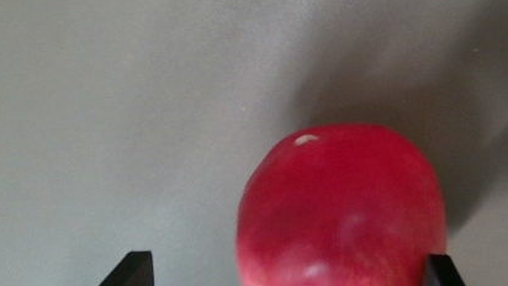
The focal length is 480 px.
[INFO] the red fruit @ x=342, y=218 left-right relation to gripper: Right
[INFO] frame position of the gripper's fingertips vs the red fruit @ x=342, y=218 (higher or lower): Lower
